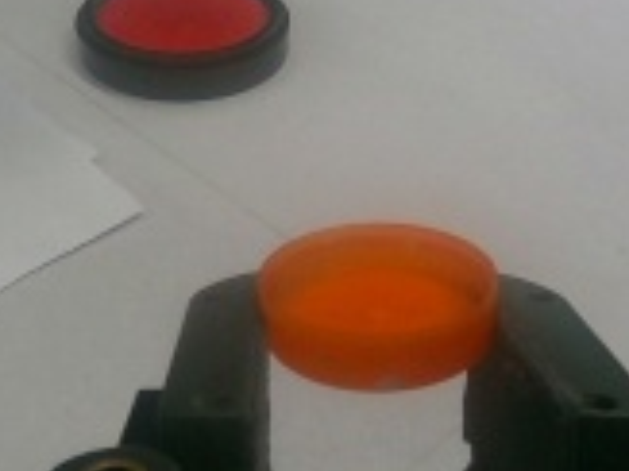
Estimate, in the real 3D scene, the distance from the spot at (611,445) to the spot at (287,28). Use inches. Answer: 8.9 inches
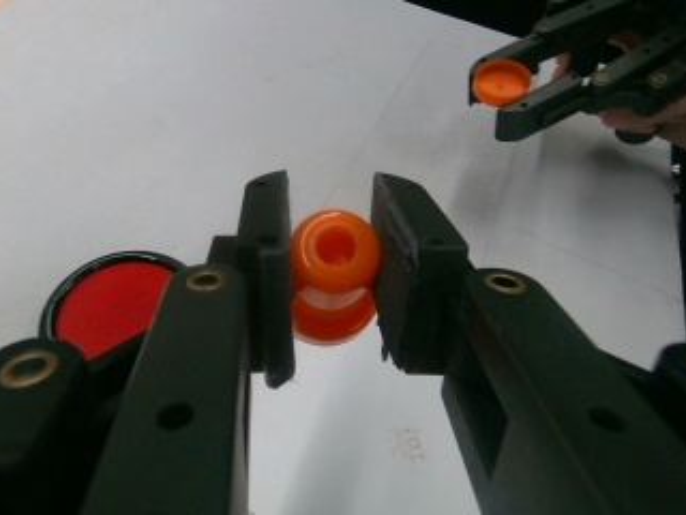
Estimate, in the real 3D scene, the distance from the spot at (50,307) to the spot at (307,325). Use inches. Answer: 5.3 inches
